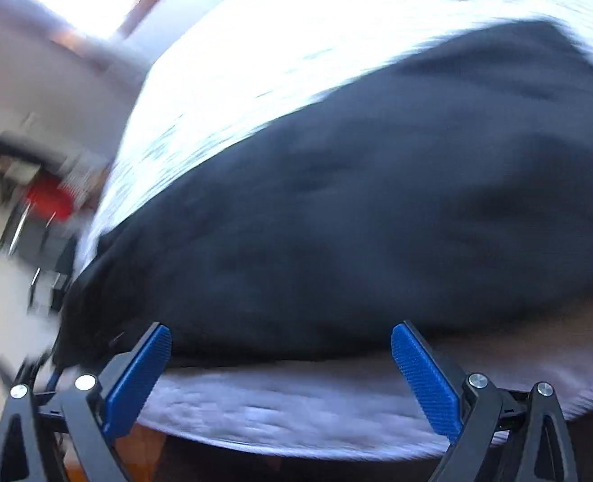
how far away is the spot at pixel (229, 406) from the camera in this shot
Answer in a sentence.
The distance from the camera to the spot at pixel (229, 406) is 22.0 cm.
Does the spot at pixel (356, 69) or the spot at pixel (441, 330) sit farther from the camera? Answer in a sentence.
Of the spot at pixel (356, 69) and the spot at pixel (441, 330), the one with the larger depth is the spot at pixel (356, 69).
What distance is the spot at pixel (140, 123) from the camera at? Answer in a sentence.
The scene depth at the spot at pixel (140, 123) is 88.8 cm.
